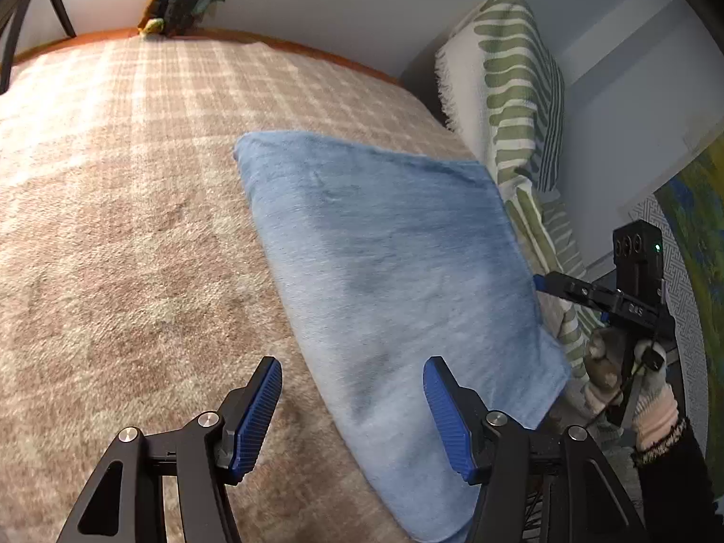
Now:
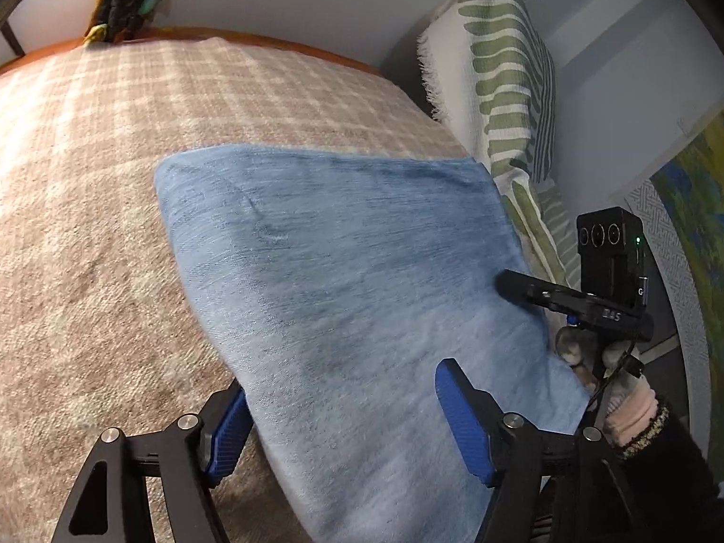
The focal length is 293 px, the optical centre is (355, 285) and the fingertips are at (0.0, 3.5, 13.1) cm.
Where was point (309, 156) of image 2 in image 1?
[355, 146]
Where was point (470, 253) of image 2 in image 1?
[471, 233]
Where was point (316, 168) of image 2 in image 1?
[360, 156]
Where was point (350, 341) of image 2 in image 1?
[379, 275]
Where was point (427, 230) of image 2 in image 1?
[437, 210]
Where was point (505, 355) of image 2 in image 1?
[501, 314]
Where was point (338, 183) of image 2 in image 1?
[374, 168]
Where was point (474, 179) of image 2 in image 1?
[478, 178]
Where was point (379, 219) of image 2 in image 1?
[402, 197]
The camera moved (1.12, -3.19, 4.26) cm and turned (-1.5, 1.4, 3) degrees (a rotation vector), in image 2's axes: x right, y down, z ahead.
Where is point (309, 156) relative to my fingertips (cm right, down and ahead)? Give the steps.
Same point in image 1: (355, 146)
Lens distortion: too large to triangulate
Estimated depth ≈ 13.1 cm
Right of the camera ≈ -2.2 cm
Down from the camera ≈ -6.3 cm
Offset = (right, down, depth) - fingertips = (-2.2, -6.3, 13.1) - (0.0, 3.5, 13.1) = (-2.2, -9.8, 0.0) cm
Would closing now pinch that exact spot? no
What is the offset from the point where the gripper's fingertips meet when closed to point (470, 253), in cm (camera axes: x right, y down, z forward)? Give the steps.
Same point in image 1: (471, 233)
Lens distortion: too large to triangulate
Estimated depth ≈ 17.5 cm
Right of the camera ≈ 7.3 cm
Down from the camera ≈ -2.0 cm
Offset = (right, down, depth) - fingertips = (7.3, -2.0, 17.5) - (0.0, 3.5, 13.1) = (7.3, -5.5, 4.4) cm
Would closing now pinch that exact spot? no
